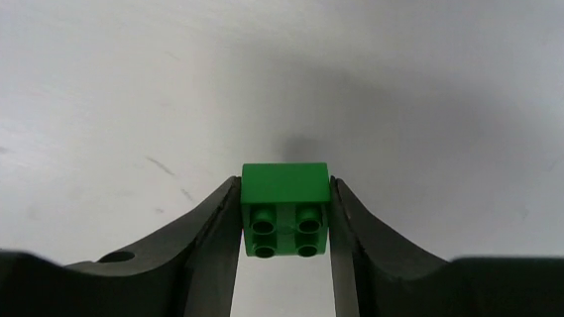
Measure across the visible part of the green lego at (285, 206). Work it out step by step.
Physical span ≈ 3.6 cm
Opposite edges: (285, 163), (285, 254)
Apparent span = 254 - 163 = 91 px
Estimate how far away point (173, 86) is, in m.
0.181
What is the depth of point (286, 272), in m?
0.247
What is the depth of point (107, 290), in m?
0.046
